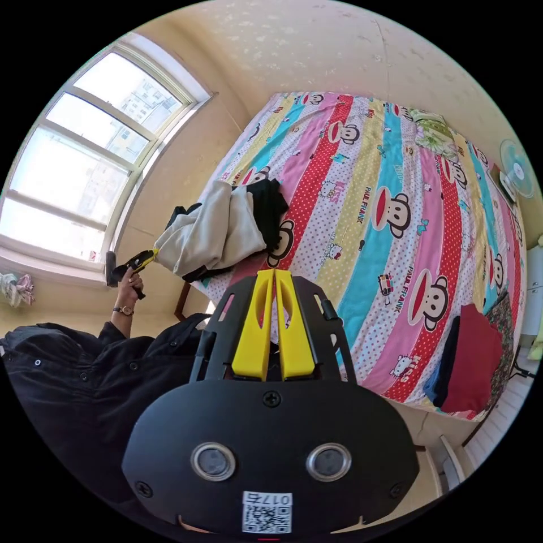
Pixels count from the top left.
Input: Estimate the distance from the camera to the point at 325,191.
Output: ~0.667 meters
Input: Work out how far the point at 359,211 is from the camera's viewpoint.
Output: ~0.603 meters
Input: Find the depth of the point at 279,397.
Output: ~0.046 meters
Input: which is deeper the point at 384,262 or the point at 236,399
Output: The point at 384,262
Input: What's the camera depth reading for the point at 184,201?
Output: ~1.323 meters
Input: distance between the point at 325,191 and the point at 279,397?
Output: ~0.807 meters
